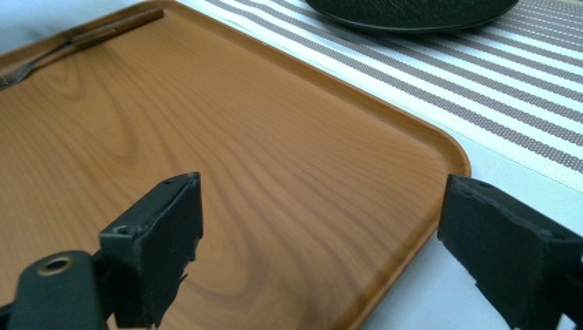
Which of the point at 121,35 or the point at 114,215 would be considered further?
the point at 121,35

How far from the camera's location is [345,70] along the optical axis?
25.0 cm

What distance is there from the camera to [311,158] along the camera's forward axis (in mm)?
187

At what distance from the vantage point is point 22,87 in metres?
0.264

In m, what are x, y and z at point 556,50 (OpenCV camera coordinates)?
(0.222, -0.096, 0.249)

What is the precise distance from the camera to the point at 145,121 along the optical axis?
0.728ft

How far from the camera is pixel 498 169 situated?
17.8 centimetres

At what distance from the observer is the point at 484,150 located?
0.615 feet

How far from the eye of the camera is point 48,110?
0.240m

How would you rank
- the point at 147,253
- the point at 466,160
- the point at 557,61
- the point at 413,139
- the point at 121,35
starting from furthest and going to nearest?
the point at 121,35, the point at 557,61, the point at 413,139, the point at 466,160, the point at 147,253

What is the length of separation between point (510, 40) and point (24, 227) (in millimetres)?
388

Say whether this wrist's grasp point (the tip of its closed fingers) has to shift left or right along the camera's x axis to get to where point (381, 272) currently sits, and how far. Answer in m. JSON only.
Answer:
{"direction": "right", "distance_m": 0.034}

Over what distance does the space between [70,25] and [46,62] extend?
9.2 centimetres

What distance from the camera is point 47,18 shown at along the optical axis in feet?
1.203

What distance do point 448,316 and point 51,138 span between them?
274 millimetres

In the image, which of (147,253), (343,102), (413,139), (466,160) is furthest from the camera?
(343,102)

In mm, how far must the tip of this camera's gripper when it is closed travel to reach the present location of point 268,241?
57

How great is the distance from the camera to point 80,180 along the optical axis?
19.0cm

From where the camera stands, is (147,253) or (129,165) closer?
(147,253)

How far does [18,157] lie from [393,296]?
0.257 metres

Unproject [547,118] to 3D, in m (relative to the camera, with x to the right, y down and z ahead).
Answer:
(0.174, -0.031, 0.201)

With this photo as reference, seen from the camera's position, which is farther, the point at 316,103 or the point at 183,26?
the point at 183,26

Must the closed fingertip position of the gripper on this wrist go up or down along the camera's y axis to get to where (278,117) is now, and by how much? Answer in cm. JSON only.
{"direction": "up", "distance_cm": 4.0}

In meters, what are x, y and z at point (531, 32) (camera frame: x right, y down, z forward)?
(0.217, -0.120, 0.268)

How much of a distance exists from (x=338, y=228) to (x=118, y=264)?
113 mm

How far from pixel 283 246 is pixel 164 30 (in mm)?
275

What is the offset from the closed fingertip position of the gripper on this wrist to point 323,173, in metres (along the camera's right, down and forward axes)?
(0.011, -0.001, 0.067)
